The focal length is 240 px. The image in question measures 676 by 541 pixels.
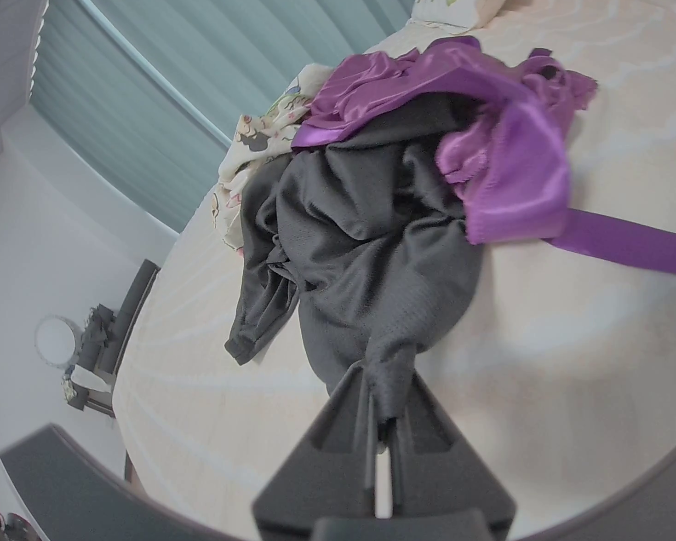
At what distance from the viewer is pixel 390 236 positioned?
14.4 cm

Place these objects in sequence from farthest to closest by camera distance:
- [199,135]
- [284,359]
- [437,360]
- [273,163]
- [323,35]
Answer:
[199,135], [323,35], [273,163], [284,359], [437,360]

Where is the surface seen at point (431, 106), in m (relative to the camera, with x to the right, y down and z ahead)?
(0.048, -0.086, 0.101)

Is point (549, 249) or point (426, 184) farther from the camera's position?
point (426, 184)

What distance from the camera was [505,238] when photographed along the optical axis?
0.09 metres

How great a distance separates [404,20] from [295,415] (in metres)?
1.56

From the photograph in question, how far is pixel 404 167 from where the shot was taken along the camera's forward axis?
0.12 metres

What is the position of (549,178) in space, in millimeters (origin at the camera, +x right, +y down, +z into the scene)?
(76, -32, 61)

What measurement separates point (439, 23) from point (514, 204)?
68.8 cm

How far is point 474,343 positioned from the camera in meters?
0.10

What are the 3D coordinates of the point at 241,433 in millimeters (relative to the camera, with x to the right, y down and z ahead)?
(-83, 135, 177)

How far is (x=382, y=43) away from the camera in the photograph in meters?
0.67

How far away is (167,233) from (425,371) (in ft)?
10.25

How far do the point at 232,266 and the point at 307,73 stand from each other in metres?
0.29

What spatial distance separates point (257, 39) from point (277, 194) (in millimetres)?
1516

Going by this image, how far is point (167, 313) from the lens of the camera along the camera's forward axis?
0.59 meters

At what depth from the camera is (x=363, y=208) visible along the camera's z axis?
13.0 cm

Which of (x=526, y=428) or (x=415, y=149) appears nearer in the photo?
(x=526, y=428)

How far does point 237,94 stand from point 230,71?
158 millimetres

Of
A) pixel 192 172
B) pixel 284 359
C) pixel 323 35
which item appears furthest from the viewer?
pixel 192 172

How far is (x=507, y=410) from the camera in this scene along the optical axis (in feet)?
0.24

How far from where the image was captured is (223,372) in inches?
9.41

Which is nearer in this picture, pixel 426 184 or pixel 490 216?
pixel 490 216
